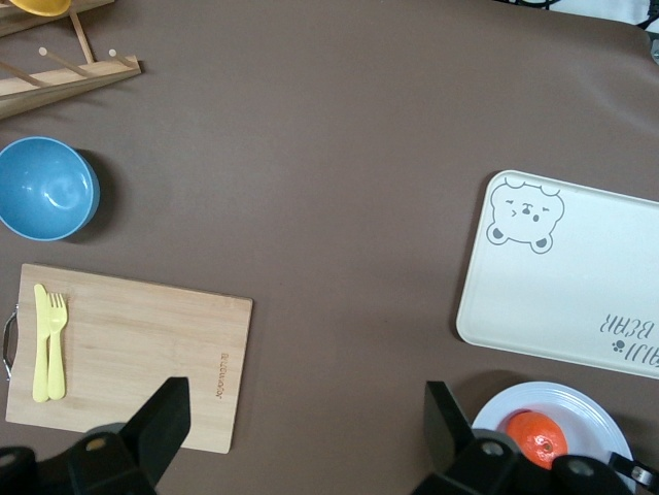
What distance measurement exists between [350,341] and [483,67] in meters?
0.45

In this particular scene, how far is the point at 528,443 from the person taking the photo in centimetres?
57.9

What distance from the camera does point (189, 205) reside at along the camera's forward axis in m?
0.58

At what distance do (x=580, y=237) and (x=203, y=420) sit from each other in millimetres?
632

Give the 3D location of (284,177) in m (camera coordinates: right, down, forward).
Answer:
(-0.070, -0.107, 0.581)

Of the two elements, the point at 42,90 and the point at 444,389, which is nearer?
the point at 444,389

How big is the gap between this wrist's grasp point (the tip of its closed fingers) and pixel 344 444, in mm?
513

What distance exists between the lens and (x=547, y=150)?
0.59 meters

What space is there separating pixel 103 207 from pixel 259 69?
300 millimetres

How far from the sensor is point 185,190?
1.890ft

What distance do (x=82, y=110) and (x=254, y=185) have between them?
26.3 centimetres

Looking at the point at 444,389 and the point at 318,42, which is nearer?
the point at 444,389

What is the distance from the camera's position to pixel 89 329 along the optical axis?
1.877 feet

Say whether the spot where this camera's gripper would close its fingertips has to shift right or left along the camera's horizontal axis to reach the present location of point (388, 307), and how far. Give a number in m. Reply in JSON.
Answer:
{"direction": "right", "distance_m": 0.095}

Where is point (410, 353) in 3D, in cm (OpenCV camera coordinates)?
(11.9, 15.5, 61.1)

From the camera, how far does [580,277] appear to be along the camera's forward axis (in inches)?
23.98

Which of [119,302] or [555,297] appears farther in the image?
[555,297]

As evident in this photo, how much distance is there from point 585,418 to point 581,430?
0.077 ft

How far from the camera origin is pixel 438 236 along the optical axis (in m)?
0.60

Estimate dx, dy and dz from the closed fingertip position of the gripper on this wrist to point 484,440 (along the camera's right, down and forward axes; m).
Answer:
(0.052, -0.010, -0.055)

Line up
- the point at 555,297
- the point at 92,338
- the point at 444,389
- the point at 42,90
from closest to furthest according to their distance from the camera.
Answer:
1. the point at 444,389
2. the point at 42,90
3. the point at 92,338
4. the point at 555,297

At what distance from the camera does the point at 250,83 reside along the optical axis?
568 millimetres

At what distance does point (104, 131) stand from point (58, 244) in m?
0.18

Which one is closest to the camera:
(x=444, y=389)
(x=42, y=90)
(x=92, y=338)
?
(x=444, y=389)

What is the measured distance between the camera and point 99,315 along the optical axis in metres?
0.57

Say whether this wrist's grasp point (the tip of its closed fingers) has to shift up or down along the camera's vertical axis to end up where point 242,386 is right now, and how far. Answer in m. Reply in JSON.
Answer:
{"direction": "down", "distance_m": 0.141}

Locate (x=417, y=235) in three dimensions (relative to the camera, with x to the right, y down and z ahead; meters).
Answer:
(0.127, -0.024, 0.597)
